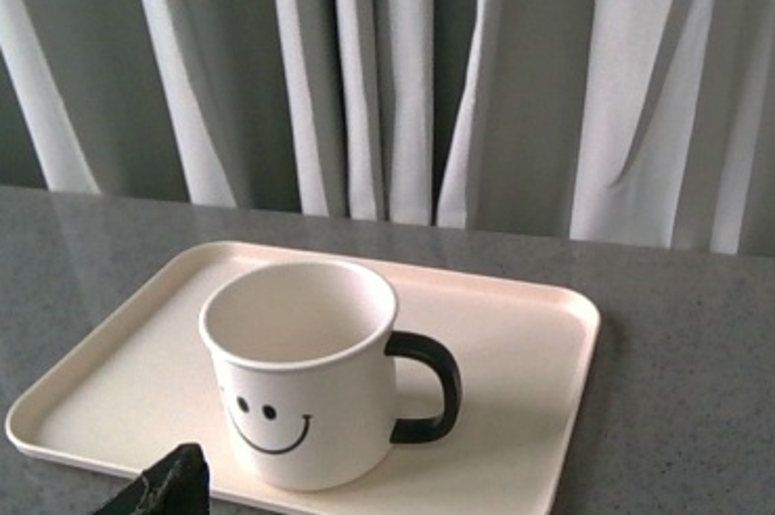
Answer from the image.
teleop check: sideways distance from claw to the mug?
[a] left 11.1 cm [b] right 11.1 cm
[a]
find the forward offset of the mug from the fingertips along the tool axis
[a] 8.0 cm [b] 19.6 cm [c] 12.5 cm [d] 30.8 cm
[d]
